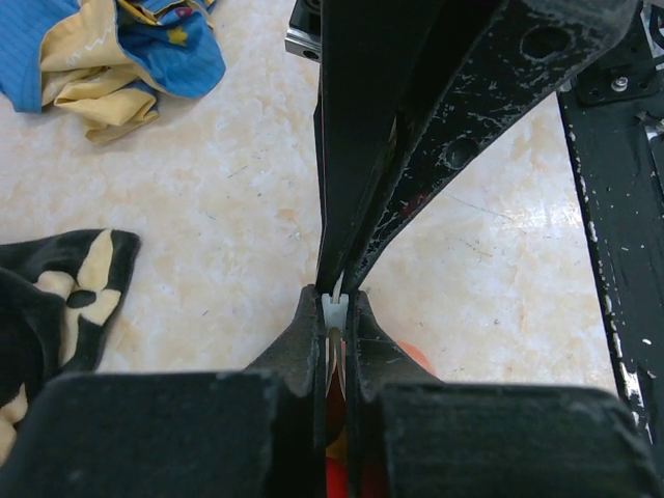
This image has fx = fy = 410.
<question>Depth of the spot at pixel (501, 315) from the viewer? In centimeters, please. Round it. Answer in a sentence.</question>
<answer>Relative to the camera, the spot at pixel (501, 315) sits at a depth of 35cm.</answer>
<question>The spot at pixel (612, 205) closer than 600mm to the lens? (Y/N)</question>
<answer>Y</answer>
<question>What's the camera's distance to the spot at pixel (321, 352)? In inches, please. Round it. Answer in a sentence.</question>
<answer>The estimated depth of the spot at pixel (321, 352) from the camera is 4in.</answer>
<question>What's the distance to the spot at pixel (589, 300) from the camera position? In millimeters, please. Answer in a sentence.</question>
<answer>The distance between the lens and the spot at pixel (589, 300) is 341mm.</answer>
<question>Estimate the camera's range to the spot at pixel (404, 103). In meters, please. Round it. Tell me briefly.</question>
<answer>The spot at pixel (404, 103) sits 0.09m from the camera.</answer>
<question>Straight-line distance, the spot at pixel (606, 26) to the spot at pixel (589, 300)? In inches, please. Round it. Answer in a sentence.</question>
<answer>The vector from the spot at pixel (606, 26) to the spot at pixel (589, 300) has a length of 13in.</answer>
